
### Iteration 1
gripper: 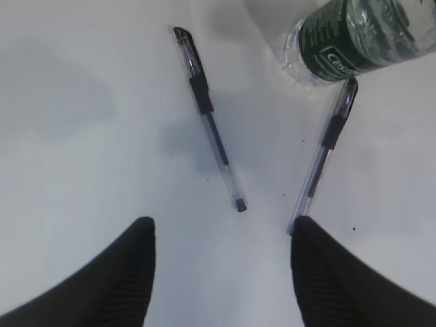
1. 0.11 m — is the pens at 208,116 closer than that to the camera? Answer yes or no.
No.

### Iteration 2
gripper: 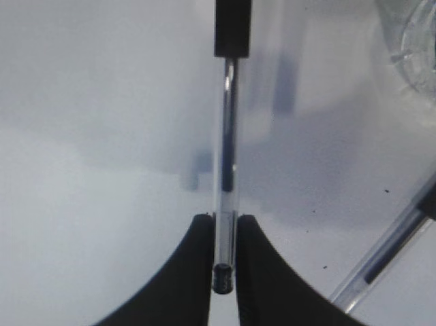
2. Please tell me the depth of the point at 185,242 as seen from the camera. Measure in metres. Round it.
About 0.10 m.
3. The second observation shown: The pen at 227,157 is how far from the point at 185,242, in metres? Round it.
About 0.03 m.
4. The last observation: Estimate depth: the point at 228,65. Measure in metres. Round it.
About 0.10 m.
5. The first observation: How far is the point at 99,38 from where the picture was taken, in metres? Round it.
About 0.24 m.
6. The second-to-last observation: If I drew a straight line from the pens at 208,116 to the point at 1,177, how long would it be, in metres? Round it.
About 0.15 m.
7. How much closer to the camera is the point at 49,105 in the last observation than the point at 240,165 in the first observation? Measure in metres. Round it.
0.12 m.
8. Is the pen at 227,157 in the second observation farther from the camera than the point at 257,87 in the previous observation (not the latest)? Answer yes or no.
No.
